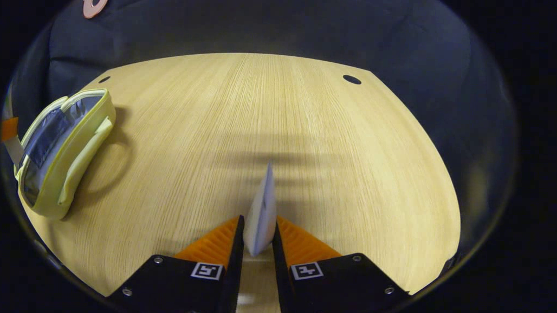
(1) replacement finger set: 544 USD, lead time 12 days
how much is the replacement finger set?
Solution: 544 USD
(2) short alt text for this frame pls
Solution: Gripper holding a pale pointed object over a table
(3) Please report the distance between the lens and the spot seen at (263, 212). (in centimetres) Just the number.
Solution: 11.7
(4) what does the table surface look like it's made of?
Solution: It looks like light wood or a wood-effect laminate.
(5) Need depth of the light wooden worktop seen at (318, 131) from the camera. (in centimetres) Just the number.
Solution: 27.0
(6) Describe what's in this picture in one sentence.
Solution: A wrist-camera view of a black and orange gripper holding a pale, pointed object above a light wood-grain table, with a yellow-green case with a dark see-through panel on the left.
